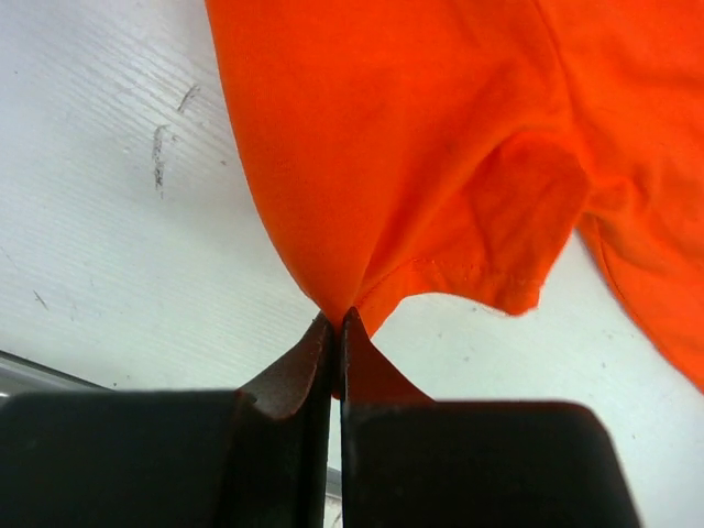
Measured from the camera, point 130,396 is 3.5 cm away.
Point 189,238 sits 18.1 cm from the camera.
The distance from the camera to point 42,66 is 14.6 cm.
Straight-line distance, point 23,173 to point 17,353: 8.9 cm.
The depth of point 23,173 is 16.1 cm.
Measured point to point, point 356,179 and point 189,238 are 7.5 cm apart.
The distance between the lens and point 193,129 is 16.1 cm.
